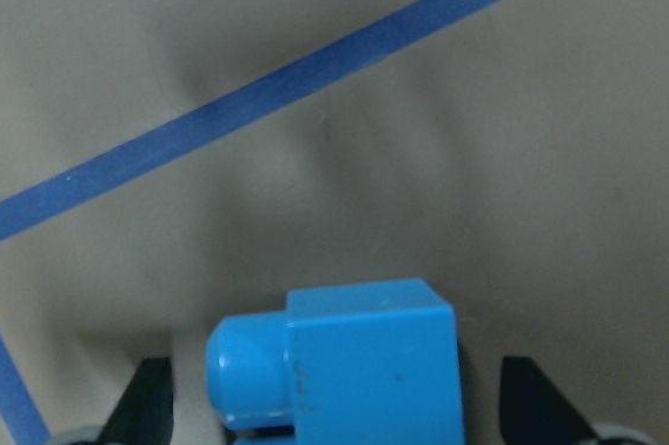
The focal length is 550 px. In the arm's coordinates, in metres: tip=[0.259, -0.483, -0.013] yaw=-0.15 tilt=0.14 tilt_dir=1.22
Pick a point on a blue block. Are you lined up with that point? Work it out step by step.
Blue block: pixel (365, 371)
Going straight down, the gripper lands at: (339, 368)
Error right in the image ≈ 0.002 m
Error up in the image ≈ 0.013 m
Image right, in the arm's axes = (cos(yaw), sin(yaw)) = (cos(-0.15), sin(-0.15)) = (0.989, -0.149)
Image up, in the arm's axes = (-sin(yaw), cos(yaw)) = (0.149, 0.989)
Move = error right × image right + error up × image up = 0.002 × (0.989, -0.149) + 0.013 × (0.149, 0.989) = (0.004, 0.013) m
Goal = tip + move = (0.259, -0.483) + (0.004, 0.013) = (0.263, -0.470) m
Distance to move = √(0.004² + 0.013²) = 0.014 m
Lined up (within 0.02 m)? 0.014 < 0.02, so yes
